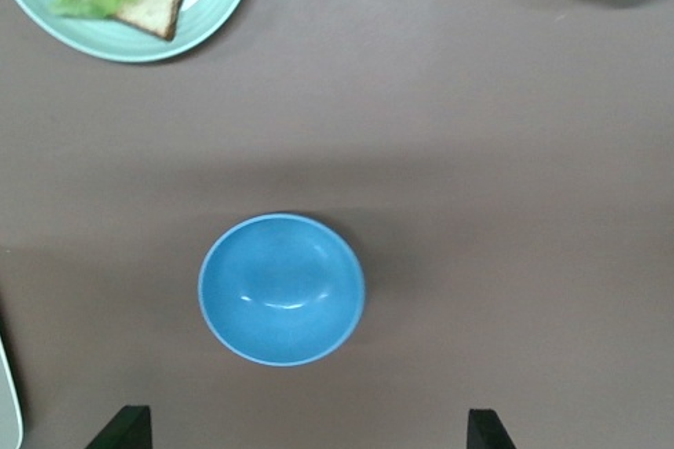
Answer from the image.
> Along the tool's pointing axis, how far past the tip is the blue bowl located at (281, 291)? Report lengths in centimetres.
32cm.
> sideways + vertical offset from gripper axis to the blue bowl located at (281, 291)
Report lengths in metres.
Left by 0.05m / down by 0.03m.
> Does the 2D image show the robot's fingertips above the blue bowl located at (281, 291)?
No.
